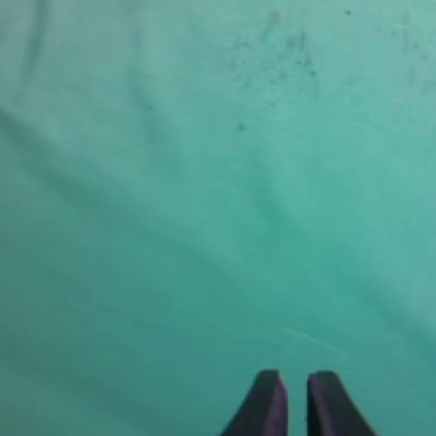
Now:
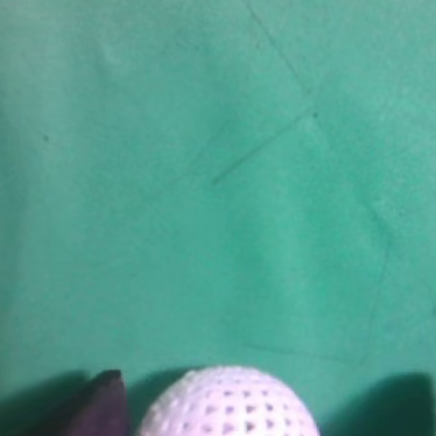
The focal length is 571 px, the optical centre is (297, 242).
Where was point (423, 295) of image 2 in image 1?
[212, 58]
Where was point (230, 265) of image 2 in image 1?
[126, 45]
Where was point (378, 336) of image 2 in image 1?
[192, 75]
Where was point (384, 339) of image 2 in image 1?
[195, 76]
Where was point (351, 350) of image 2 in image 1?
[180, 81]
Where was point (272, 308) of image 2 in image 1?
[144, 63]
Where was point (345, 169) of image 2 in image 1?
[178, 8]
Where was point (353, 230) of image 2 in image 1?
[181, 31]
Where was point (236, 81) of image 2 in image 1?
out of view
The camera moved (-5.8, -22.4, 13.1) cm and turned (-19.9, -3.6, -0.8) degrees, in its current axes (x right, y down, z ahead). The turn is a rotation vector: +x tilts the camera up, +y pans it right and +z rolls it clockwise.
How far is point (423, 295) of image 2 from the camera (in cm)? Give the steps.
Match in image 1: (212, 58)
Lens distortion: small
Without the rotation = (212, 58) rotated by (19.9, 3.6, 0.8) degrees = (240, -199)
Parallax in y = -199 - 295 = -494 px
Pixels from centre = -199 - 242 = -441 px
Depth = (focal length · move down - pixels from centre · move ahead) / parallax = (571 · (-22.4) - (-441) · 13.1) / (-494) = (-12790.4 - (-5777.1)) / (-494) = -7013.3 / (-494) = 14.2 cm
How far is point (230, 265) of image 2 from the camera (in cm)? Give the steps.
Match in image 1: (126, 45)
Lens distortion: small
Without the rotation = (126, 45) rotated by (19.9, 3.6, 0.8) degrees = (138, -215)
Parallax in y = -215 - 265 = -480 px
Pixels from centre = -215 - 242 = -457 px
Depth = (focal length · move down - pixels from centre · move ahead) / parallax = (571 · (-22.4) - (-457) · 13.1) / (-480) = (-12790.4 - (-5986.7)) / (-480) = -6803.7 / (-480) = 14.2 cm
